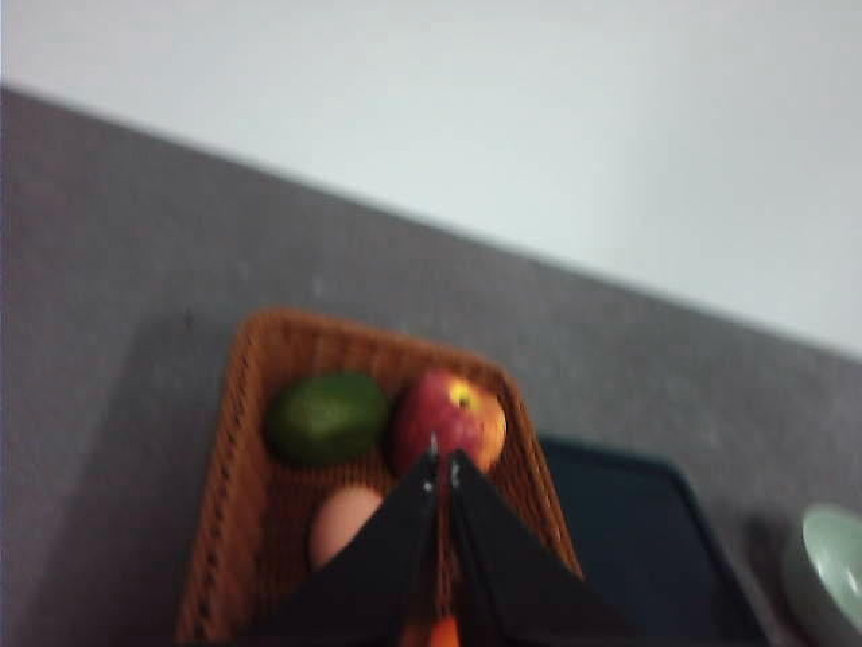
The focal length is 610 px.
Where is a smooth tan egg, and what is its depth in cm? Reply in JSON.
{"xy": [352, 506], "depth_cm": 32.3}
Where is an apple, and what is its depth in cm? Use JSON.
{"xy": [447, 407], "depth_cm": 36.6}
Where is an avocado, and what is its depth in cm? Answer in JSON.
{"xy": [327, 418], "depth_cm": 34.9}
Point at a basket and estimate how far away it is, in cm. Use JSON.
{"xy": [249, 560], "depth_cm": 30.6}
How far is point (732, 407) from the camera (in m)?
0.69
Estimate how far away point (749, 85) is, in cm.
68.8
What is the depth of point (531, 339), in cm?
62.9
